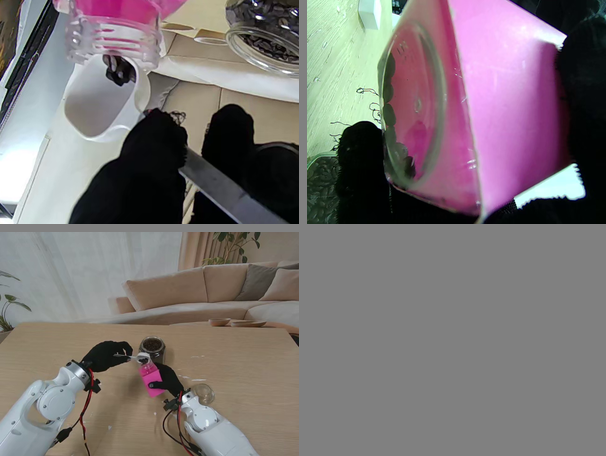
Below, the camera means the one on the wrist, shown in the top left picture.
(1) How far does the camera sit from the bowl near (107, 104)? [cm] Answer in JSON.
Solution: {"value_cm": 14.4}
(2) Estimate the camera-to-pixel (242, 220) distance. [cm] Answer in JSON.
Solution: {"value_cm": 8.1}
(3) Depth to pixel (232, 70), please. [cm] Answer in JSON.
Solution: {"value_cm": 74.8}
